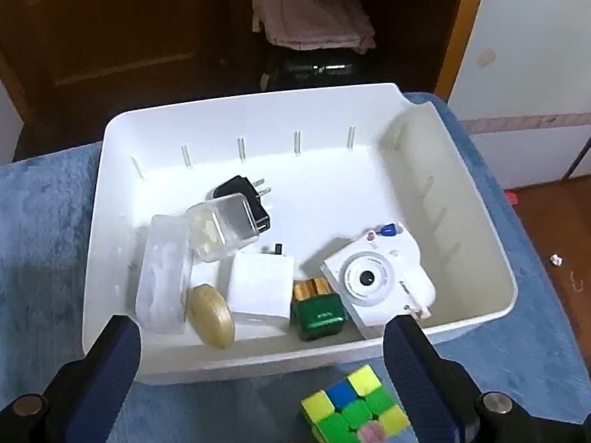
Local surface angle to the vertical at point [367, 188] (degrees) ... 90
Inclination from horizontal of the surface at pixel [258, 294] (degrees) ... 2
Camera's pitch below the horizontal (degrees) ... 58
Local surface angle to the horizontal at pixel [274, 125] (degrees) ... 88
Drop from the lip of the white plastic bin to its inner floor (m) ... 0.08
